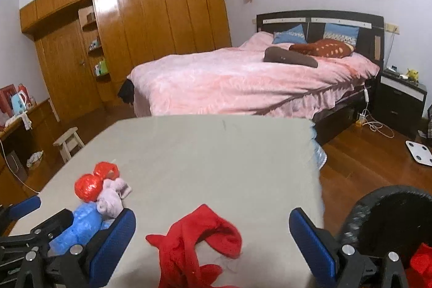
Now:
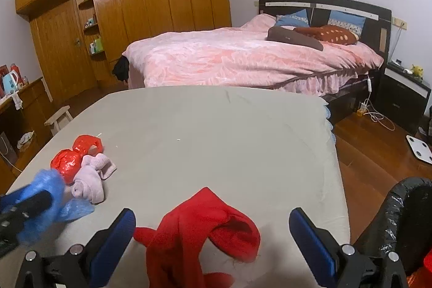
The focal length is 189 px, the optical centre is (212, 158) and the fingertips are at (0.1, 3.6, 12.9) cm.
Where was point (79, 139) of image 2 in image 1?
[99, 165]
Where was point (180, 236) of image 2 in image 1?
[183, 238]
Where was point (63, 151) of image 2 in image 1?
[86, 175]
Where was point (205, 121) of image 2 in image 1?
[204, 149]
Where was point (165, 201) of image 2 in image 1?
[173, 215]
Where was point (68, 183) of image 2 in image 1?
[92, 201]
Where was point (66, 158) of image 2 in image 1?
[88, 181]
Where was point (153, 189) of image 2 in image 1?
[163, 206]
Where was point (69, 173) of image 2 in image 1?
[92, 194]
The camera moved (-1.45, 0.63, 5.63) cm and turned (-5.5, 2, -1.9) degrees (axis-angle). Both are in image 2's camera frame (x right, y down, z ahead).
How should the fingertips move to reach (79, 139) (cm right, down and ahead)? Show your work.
Same point in image 1: (99, 165)
Lens distortion: too large to triangulate
Depth by eye: about 22.5 cm
Right of the camera: about -19.5 cm
Down from the camera: about -2.8 cm
Offset = (right, down, depth) - fingertips = (-19.5, -2.8, 22.5) - (0.1, 3.6, 12.9) = (-19.6, -6.4, 9.6) cm
Between the fingers? no
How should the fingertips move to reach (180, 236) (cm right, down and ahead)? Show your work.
Same point in image 1: (183, 238)
Lens distortion: small
Without the rotation = (183, 238) rotated by (5.5, -2, 1.9) degrees = (175, 217)
Disparity in y = 217 - 236 = -19 px
Pixels from centre = 217 - 158 = 59 px
Depth = (focal length * move down - pixels from centre * move ahead) / disparity = (189 * 0.63 - 59 * 5.63) / (-19) = (119.07 - 332.17) / (-19) = -213.1 / (-19) = 11.2 cm
Right of the camera: about -2.0 cm
Down from the camera: about 5.0 cm
Offset = (right, down, depth) - fingertips = (-2.0, 5.0, 11.2) - (0.1, 3.6, 12.9) = (-2.1, 1.4, -1.7) cm
Between the fingers? maybe
